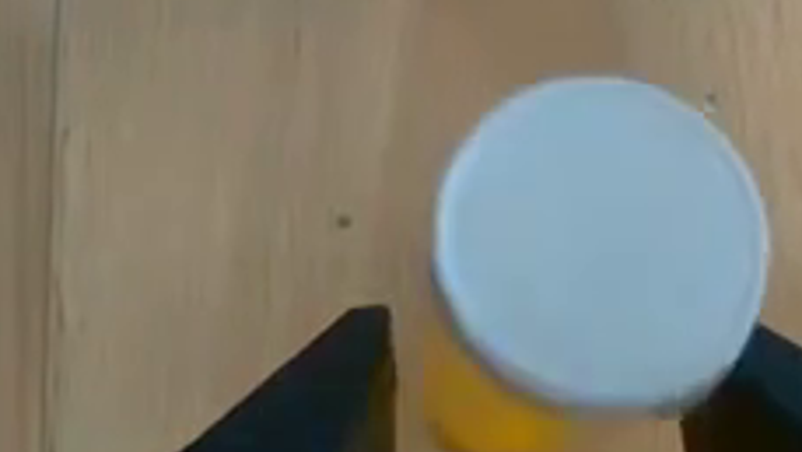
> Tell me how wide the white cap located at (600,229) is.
Around 2.5 centimeters, I'd say.
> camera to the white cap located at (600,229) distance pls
About 8.6 centimeters from the camera.
